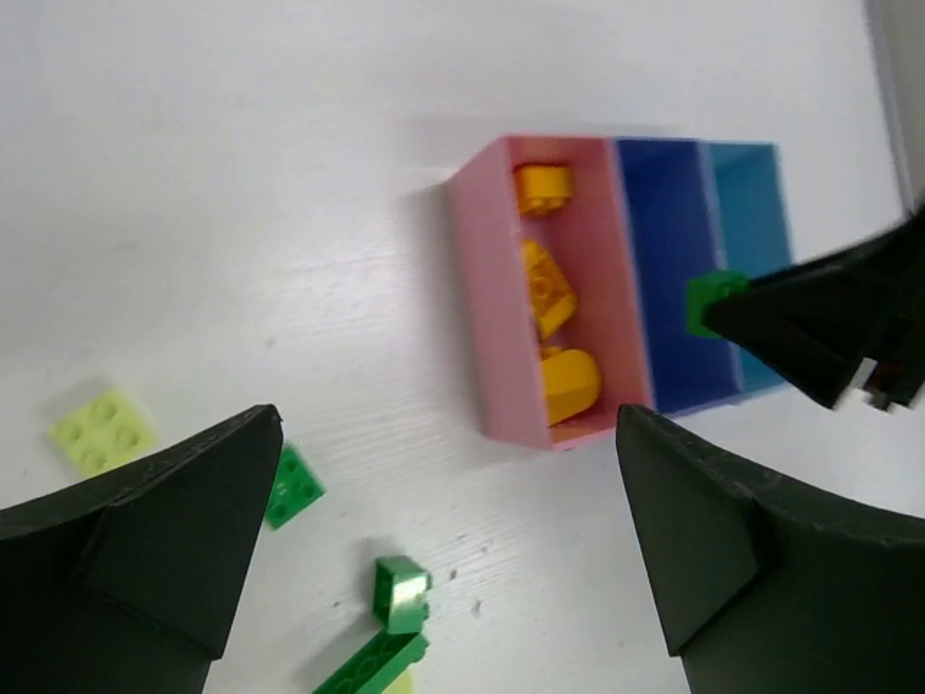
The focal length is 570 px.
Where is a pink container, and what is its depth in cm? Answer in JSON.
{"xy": [586, 237], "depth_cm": 34.9}
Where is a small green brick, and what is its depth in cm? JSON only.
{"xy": [297, 487], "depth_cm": 28.5}
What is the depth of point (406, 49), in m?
0.347
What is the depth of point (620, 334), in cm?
33.4
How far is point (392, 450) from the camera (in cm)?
32.8
